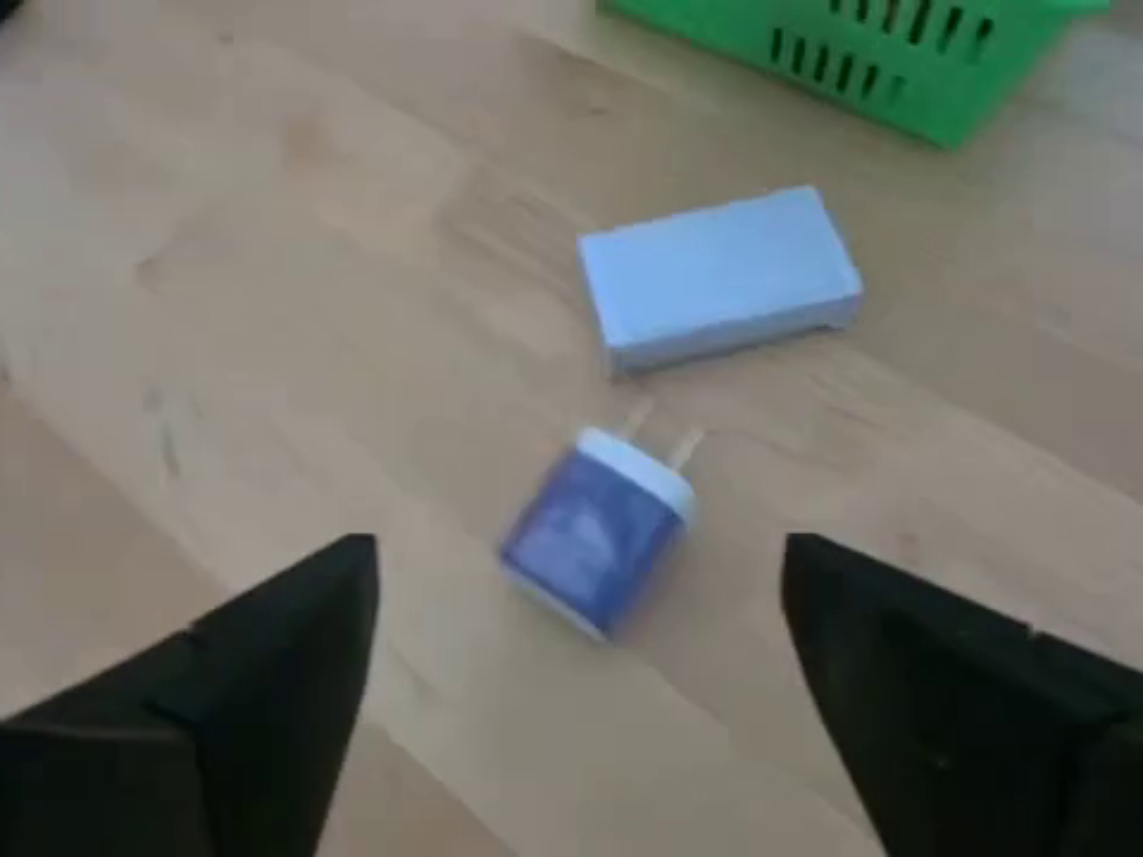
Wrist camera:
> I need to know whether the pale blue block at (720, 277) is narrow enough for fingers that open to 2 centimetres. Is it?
no
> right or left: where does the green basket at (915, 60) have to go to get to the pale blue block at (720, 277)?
left
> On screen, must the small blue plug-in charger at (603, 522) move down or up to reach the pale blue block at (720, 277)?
up
